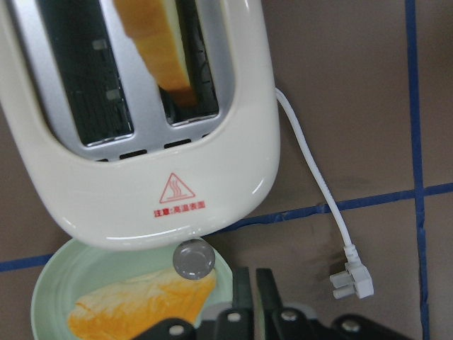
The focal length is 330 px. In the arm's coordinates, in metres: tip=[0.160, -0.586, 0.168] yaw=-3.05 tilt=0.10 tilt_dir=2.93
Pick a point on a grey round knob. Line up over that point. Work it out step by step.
Grey round knob: at (193, 258)
Going straight down, the gripper lands at: (224, 208)
Gap right in the picture: about -0.029 m
Gap up in the picture: about 0.004 m
Picture right, in the arm's axes = (cos(yaw), sin(yaw)) = (cos(-3.05), sin(-3.05)) = (-0.996, -0.091)
Picture up, in the arm's axes = (-sin(yaw), cos(yaw)) = (0.091, -0.996)
Move = gap right * picture right + gap up * picture up = -0.029 * (-0.996, -0.091) + 0.004 * (0.091, -0.996) = (0.029, -0.001) m
Target = tip + move = (0.160, -0.586) + (0.029, -0.001) = (0.189, -0.587) m
Length of the move = sqrt(0.029^2 + (-0.001)^2) = 0.029 m
Lined up to begin with (within 0.02 m)? 0.029 >= 0.02, so no
